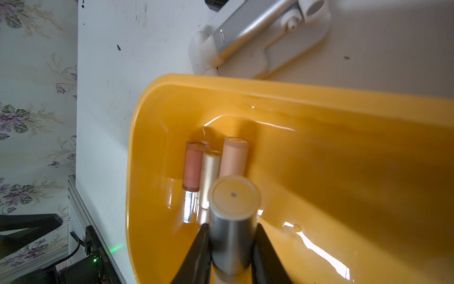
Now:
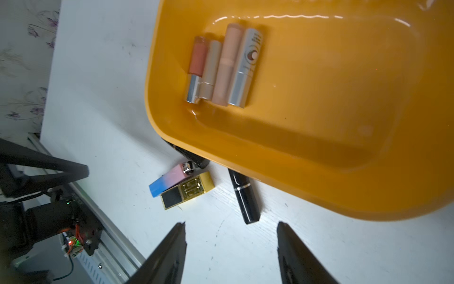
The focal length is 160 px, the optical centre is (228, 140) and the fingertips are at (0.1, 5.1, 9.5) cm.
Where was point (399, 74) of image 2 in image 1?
out of view
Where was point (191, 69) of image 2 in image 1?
[186, 182]
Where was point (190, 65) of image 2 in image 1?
[183, 176]
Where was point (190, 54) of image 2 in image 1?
[183, 162]
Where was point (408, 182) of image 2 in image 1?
out of view
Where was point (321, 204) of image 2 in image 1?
out of view
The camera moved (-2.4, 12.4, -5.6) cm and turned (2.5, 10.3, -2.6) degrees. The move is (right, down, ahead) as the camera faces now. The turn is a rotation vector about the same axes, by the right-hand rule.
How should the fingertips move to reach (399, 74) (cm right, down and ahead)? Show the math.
Same point in image 1: out of view, so can't triangulate
Estimated depth ≈ 13.3 cm
Right of the camera ≈ 14.3 cm
Down from the camera ≈ -5.2 cm
Offset = (right, down, depth) - fingertips = (14.3, -5.2, 13.3) - (0.1, 5.1, 9.5) = (14.2, -10.3, 3.8) cm
Between the fingers? no
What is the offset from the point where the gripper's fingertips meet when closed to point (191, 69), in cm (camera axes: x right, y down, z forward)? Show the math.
Same point in image 1: (186, 182)
Lens distortion: small
With the camera's turn undone = (186, 182) rotated by (-2.5, -10.3, 2.6) degrees = (150, 190)
Disparity in y = 190 - 69 = 121 px
Pixels from centre = 190 - 140 = 50 px
Depth = (focal length × move down - pixels from centre × move ahead) / disparity = (160 × 12.4 - 50 × (-5.6)) / 121 = (1984 - (-280)) / 121 = 2264 / 121 = 18.7 cm
Right of the camera ≈ -4.3 cm
Down from the camera ≈ -7.8 cm
Offset = (right, down, depth) - fingertips = (-4.3, -7.8, 18.7) - (0.1, 5.1, 9.5) = (-4.4, -12.9, 9.2) cm
Between the fingers? no
